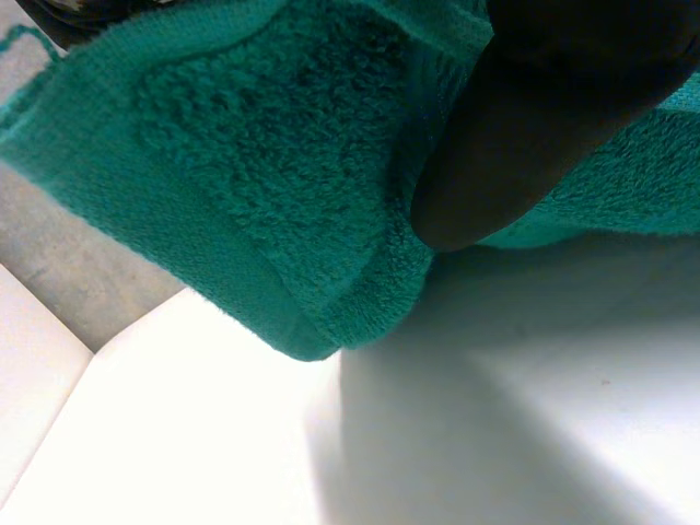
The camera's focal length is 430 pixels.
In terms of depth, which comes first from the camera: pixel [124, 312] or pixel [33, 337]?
Pixel [33, 337]
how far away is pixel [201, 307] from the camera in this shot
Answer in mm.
538 mm
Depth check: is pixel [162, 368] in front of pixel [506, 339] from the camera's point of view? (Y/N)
N
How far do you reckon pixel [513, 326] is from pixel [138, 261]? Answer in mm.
594 mm
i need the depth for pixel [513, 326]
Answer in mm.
206 mm
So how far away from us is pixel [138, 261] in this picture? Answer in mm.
645 mm
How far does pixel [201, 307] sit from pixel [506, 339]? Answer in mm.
426 mm
